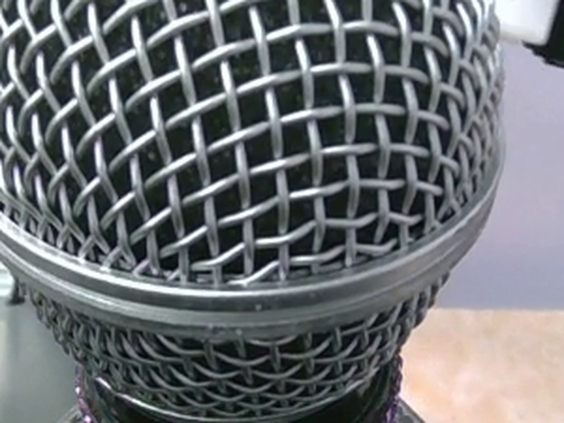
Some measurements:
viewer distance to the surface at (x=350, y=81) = 6.8 centimetres
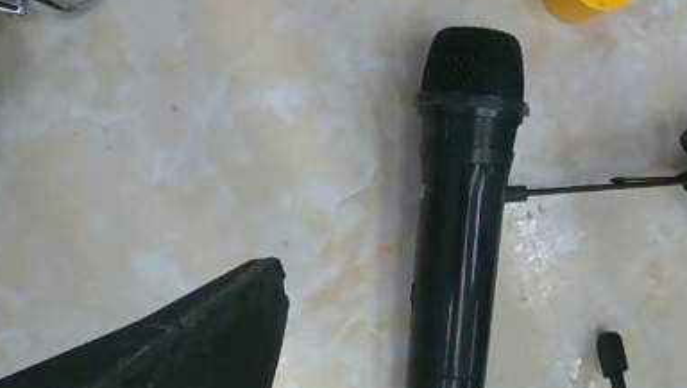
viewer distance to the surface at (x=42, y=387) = 9.6 centimetres
